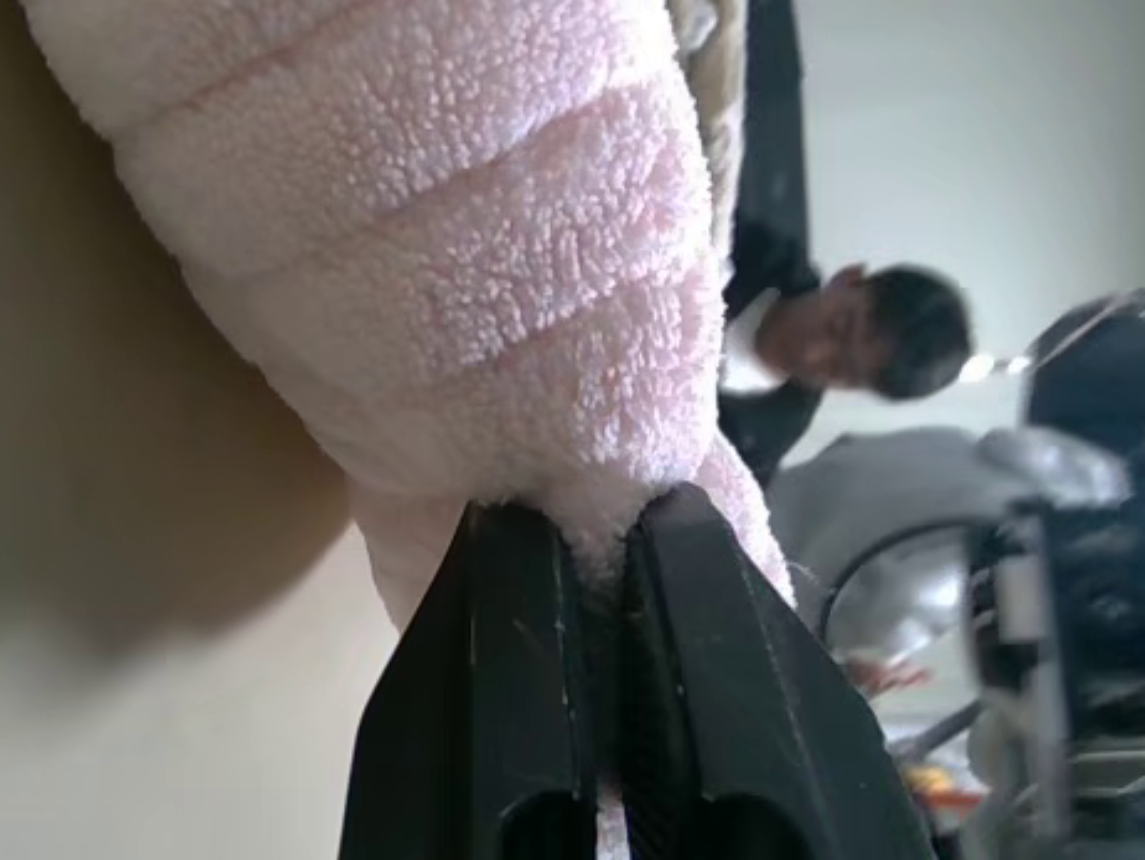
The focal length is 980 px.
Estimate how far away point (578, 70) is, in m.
0.071
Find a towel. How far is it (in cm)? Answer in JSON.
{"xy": [365, 45], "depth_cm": 6.6}
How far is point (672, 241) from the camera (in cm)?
7.9
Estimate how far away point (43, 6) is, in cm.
7.0
